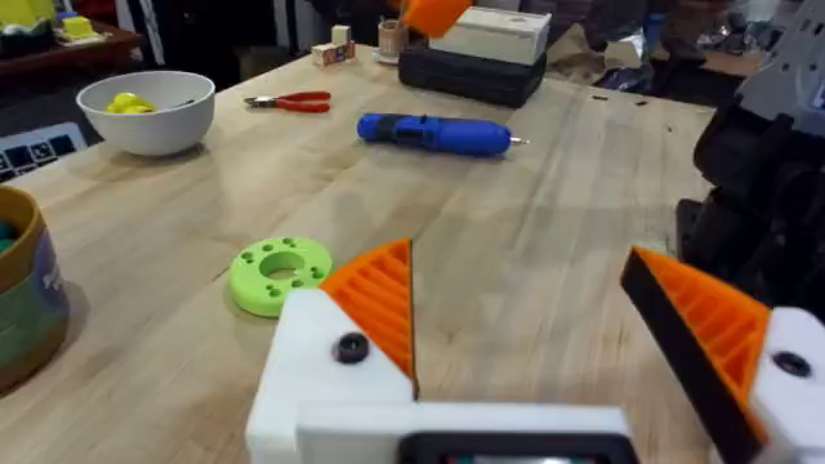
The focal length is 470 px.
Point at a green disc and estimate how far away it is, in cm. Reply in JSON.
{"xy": [281, 264], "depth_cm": 42.3}
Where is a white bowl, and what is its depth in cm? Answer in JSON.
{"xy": [152, 134], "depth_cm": 54.3}
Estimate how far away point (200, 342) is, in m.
0.360
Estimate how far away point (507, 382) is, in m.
0.345
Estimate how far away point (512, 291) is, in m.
0.422
